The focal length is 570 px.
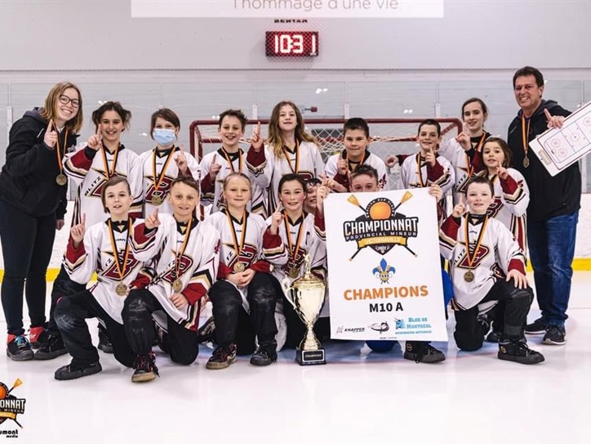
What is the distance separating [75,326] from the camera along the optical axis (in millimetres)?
2809

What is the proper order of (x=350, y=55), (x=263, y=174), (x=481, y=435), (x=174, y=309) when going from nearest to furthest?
(x=481, y=435), (x=174, y=309), (x=263, y=174), (x=350, y=55)

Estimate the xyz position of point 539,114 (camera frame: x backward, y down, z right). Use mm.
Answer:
(-3649, -684, 1563)

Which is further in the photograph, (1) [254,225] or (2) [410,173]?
(2) [410,173]

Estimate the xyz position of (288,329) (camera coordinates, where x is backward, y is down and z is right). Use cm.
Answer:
(-330, 62, -4)

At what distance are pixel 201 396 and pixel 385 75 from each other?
20.3ft

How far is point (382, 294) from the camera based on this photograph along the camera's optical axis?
300 centimetres

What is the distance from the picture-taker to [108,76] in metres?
7.58

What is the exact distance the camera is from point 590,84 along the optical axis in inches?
305

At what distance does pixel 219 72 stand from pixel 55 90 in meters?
4.64

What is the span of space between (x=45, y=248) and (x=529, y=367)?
108 inches

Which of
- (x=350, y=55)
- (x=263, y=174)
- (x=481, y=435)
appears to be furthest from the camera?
(x=350, y=55)

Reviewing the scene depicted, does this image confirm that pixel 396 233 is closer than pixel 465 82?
Yes

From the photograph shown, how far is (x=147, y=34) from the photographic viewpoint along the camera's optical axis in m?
7.58

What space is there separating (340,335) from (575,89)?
252 inches

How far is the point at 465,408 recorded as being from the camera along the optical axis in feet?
7.45

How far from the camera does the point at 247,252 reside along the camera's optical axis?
10.4ft

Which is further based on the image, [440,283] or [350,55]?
[350,55]

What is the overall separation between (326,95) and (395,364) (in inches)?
210

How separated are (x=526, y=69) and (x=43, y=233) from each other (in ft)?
10.2

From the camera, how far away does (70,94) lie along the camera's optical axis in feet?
10.5

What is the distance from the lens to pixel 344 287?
3025 millimetres

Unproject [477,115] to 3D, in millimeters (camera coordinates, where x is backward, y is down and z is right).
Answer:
(-3773, -701, 1200)
